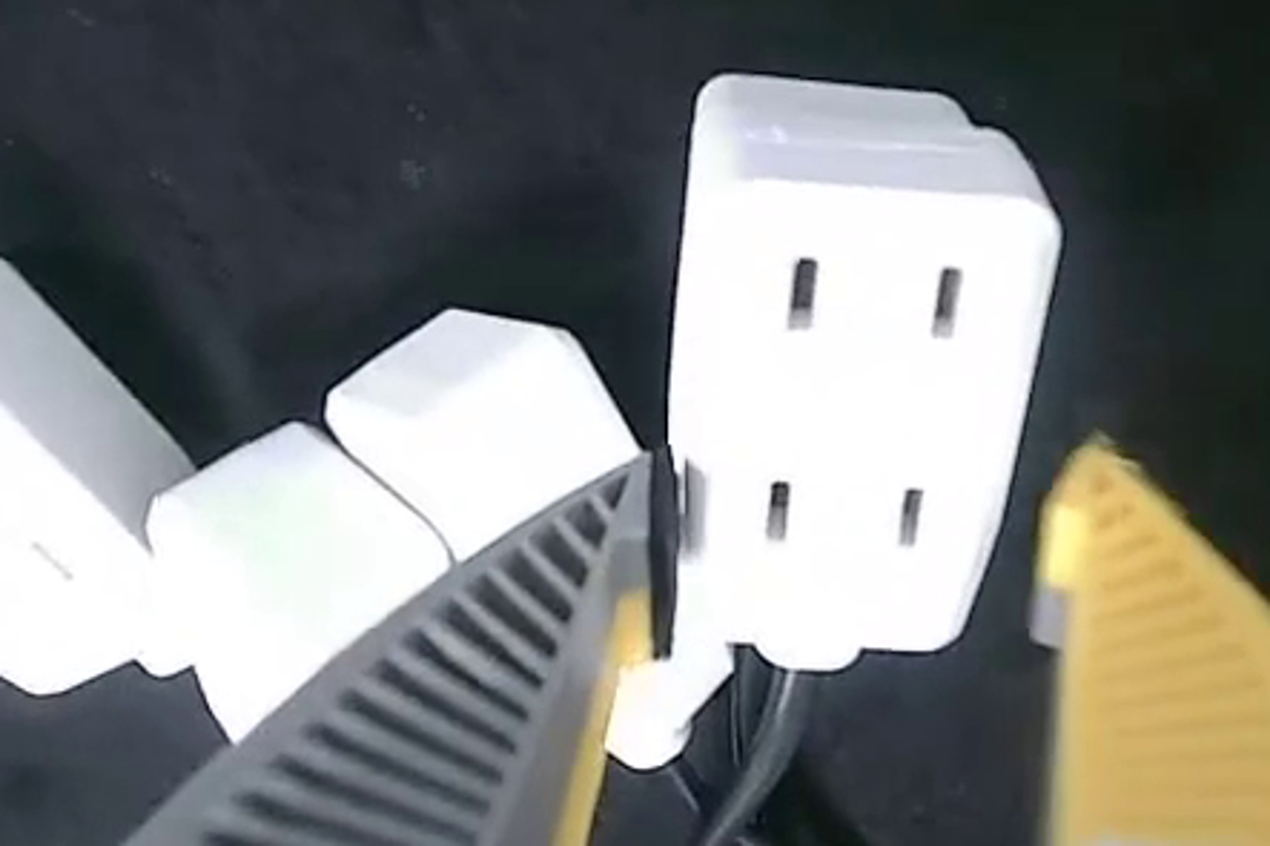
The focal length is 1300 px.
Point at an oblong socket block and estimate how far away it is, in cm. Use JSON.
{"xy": [290, 552], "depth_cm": 13.4}
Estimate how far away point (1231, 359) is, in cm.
15.5
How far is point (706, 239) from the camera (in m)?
0.103
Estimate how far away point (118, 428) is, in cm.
15.1
